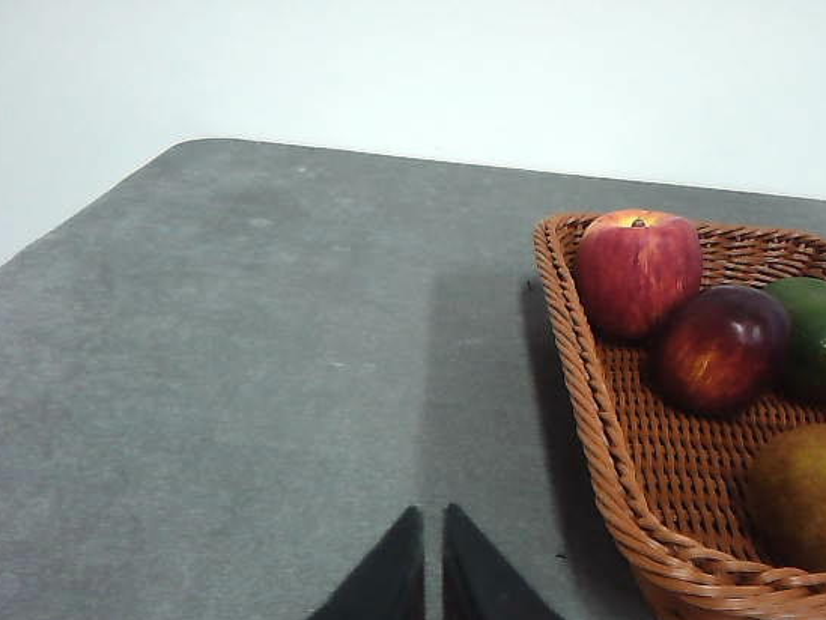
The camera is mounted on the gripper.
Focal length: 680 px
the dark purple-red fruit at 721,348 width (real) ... 6.6 cm
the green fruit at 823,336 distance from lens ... 33.7 cm
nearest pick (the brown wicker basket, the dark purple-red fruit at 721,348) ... the brown wicker basket
